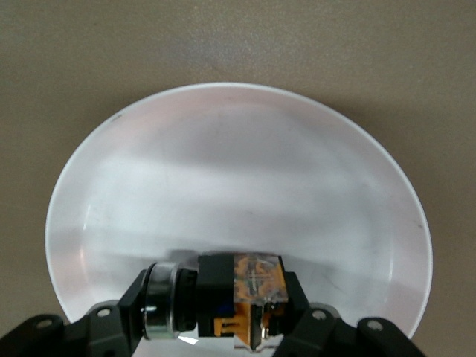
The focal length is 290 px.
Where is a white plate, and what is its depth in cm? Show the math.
Location: (216, 166)
Edges: (52, 197), (423, 214)
Size in pixels = sqrt((423 - 52)**2 + (214 - 197)**2) = 371 px
True size ~ 16.5 cm
Distance = focal length * true size / size in pixels = 290 * 16.5 / 371 = 12.9 cm
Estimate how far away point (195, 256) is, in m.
0.158
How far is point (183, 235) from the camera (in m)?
0.155
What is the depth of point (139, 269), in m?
0.164
